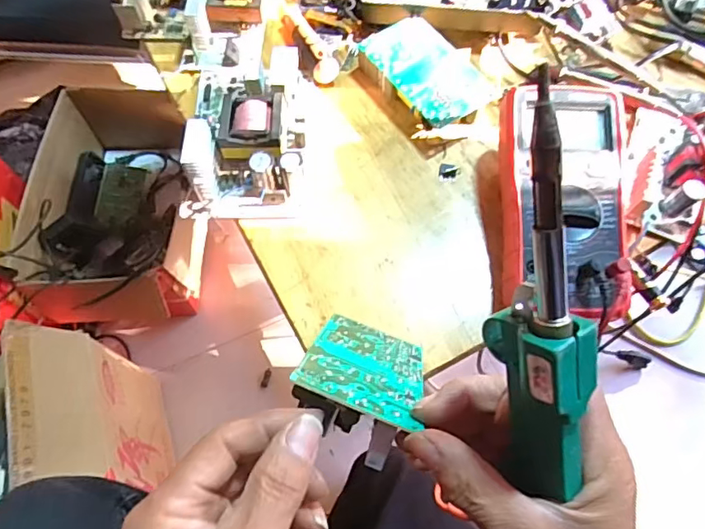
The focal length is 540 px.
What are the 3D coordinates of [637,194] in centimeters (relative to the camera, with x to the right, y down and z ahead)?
(22.9, -5.7, 43.0)

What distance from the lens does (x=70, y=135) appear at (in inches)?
39.82

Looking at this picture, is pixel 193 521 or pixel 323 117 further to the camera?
pixel 323 117

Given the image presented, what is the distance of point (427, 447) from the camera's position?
0.25 m

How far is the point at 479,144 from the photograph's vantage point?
1.598ft

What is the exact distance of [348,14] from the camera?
53.9cm

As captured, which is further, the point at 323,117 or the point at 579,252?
the point at 323,117

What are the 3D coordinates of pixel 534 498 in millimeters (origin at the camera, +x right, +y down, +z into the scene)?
(81, 103, 238)

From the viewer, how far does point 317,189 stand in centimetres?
46.3

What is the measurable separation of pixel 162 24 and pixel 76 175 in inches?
22.42

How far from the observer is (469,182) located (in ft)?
1.53

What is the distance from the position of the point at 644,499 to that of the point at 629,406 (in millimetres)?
151

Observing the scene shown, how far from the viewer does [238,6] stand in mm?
523

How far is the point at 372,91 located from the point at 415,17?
0.272 feet

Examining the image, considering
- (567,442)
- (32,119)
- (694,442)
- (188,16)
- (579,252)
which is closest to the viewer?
(567,442)

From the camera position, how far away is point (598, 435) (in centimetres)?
23.9

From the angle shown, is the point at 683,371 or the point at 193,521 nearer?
the point at 193,521

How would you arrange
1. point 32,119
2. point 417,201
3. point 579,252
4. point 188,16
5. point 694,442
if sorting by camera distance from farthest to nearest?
point 32,119
point 694,442
point 188,16
point 417,201
point 579,252

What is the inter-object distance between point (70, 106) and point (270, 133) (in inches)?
29.53

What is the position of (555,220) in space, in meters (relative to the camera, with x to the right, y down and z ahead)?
(0.073, -0.016, 0.192)

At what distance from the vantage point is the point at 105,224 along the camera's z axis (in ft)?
3.37

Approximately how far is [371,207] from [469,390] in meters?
0.23

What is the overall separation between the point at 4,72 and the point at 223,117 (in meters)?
1.15
